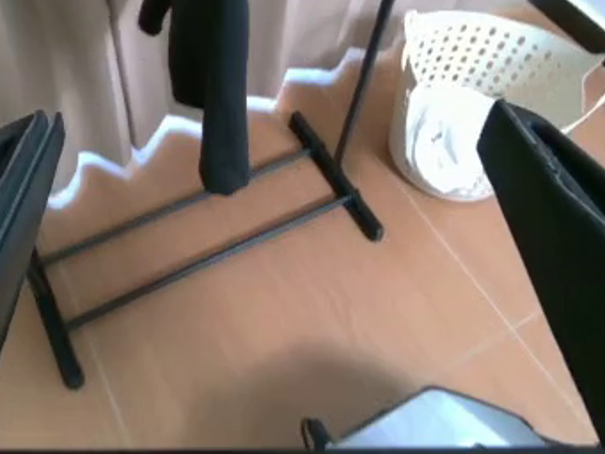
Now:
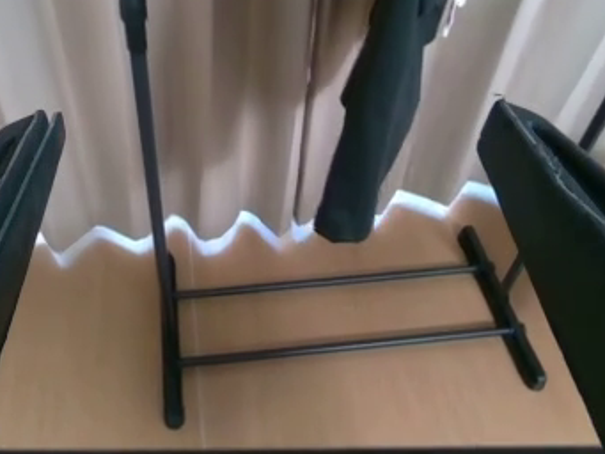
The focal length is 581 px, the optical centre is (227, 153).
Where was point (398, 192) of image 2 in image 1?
hidden
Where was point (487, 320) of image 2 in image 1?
[327, 194]
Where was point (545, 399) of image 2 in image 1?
[387, 249]
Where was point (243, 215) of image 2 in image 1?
[83, 156]
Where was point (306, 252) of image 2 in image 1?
[154, 175]
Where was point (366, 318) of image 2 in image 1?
[225, 225]
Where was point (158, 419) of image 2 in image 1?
[59, 383]
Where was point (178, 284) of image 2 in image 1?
[39, 250]
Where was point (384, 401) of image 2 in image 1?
[258, 294]
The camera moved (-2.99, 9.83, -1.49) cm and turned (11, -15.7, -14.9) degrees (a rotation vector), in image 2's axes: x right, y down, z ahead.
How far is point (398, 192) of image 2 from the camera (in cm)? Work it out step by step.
Match in image 1: hidden, so can't triangulate
Depth by eye ≈ 155.8 cm
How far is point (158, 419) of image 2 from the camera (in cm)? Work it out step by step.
Match in image 1: (59, 383)
Lens distortion: small
Corrected for the turn = (59, 383) rotated by (-11, 15.7, 14.9) degrees = (144, 472)
Shift in y = 472 − 419 = 53 px
Pixels from centre = 472 − 153 = 319 px
Depth = (focal length × move down − pixels from centre × move ahead) / shift = (581 × 9.83 − 319 × (-1.49)) / 53 = (5711.23 − (-475.31)) / 53 = 6186.54 / 53 = 116.7 cm
